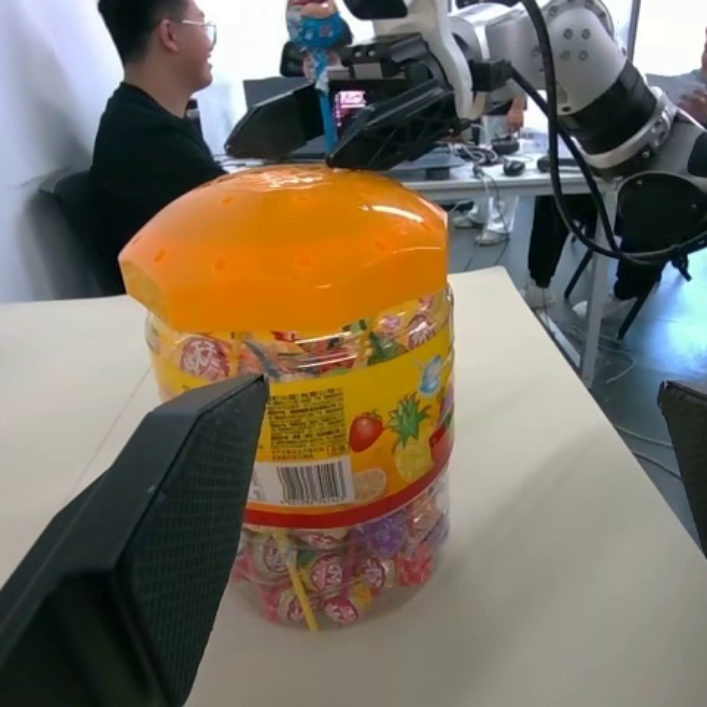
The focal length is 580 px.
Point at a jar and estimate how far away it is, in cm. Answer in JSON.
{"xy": [304, 368], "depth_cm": 21.3}
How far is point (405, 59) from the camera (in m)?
0.269
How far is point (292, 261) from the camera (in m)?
0.202
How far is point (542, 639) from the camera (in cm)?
28.6
